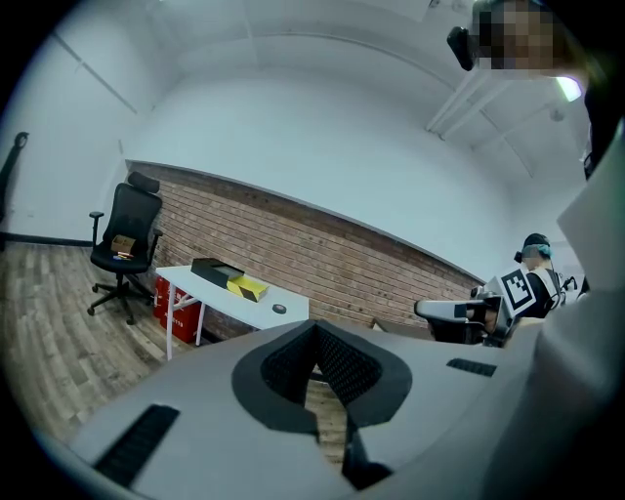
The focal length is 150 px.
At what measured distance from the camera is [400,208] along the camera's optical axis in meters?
1.04

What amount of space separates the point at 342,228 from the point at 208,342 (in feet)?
5.24

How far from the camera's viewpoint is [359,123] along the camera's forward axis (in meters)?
1.05

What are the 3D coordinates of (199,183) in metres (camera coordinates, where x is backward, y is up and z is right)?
(-1.138, 0.639, -1.096)

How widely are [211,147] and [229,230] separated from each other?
0.80 meters

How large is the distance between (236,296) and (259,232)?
58.9 cm

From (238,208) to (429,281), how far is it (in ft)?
6.05

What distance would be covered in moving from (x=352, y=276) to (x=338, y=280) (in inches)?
4.55

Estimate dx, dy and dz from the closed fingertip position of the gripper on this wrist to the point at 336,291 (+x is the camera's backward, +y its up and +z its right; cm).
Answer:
(-103.0, -28.2, 17.2)

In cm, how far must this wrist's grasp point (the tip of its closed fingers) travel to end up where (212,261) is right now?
95.8

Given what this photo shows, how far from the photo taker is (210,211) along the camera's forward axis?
3.720 feet

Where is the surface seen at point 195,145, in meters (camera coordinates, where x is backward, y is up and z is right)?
(-1.009, 1.004, -1.132)

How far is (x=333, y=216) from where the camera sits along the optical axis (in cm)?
116.5

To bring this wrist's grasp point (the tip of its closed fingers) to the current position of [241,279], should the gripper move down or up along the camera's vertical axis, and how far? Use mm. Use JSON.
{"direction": "down", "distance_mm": 145}

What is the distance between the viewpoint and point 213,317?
111.0cm

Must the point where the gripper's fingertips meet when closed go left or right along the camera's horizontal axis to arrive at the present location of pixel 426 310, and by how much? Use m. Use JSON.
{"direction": "right", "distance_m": 0.158}

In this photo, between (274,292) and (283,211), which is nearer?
(274,292)

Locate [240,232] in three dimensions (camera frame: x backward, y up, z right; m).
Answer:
(-1.136, 0.136, -0.601)

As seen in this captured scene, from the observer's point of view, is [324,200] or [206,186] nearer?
[324,200]

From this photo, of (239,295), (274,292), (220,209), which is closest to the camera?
(239,295)

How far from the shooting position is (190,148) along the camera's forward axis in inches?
39.64

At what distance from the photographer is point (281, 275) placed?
44.52 inches

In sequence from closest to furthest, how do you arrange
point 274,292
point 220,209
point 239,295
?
point 239,295 → point 274,292 → point 220,209

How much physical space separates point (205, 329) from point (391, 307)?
1704 mm

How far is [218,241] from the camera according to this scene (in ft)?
3.69

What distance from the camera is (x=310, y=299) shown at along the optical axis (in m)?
1.13

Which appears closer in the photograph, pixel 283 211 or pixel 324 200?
pixel 324 200
